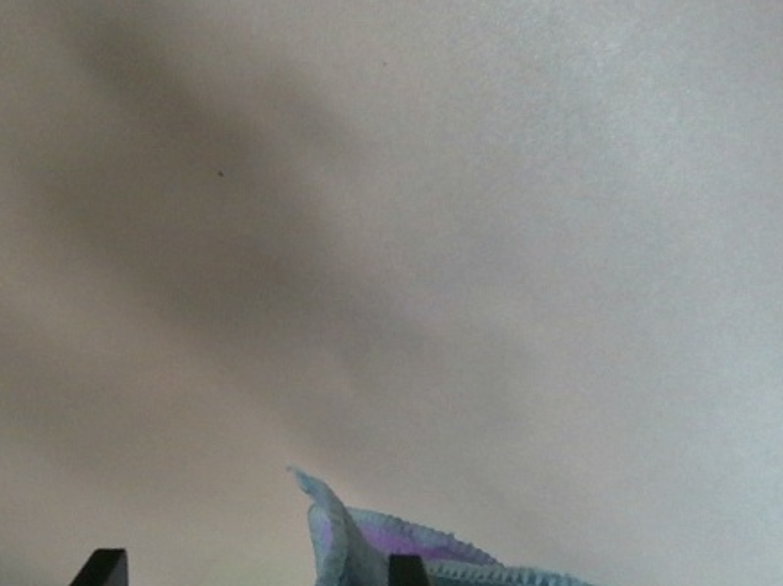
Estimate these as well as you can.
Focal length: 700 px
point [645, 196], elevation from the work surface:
0.0cm
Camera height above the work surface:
29.0cm
